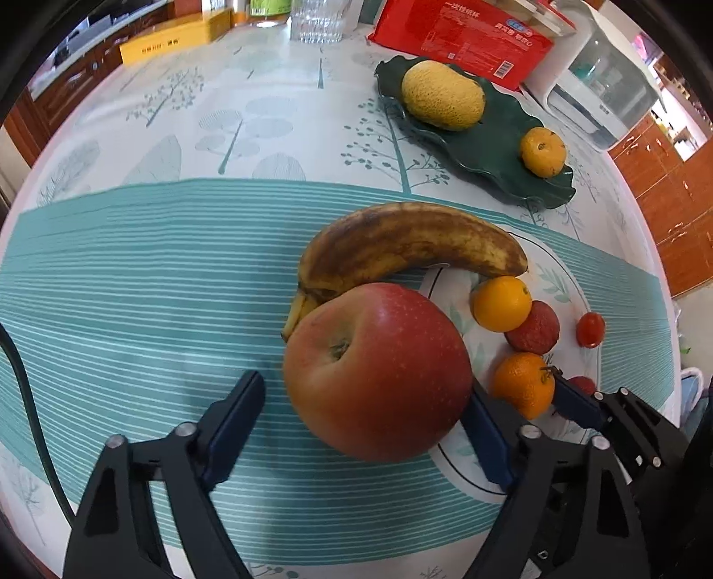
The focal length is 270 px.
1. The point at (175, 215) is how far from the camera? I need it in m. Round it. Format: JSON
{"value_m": 0.14}
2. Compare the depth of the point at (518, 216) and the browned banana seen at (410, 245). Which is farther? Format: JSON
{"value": "point at (518, 216)"}
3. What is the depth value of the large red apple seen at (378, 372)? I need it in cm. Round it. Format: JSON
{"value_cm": 7}
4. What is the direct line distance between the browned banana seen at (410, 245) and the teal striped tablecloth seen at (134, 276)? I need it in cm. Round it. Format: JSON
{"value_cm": 16}
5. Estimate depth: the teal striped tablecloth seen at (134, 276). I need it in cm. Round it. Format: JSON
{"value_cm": 12}
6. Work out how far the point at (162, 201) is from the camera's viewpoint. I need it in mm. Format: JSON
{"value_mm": 138}
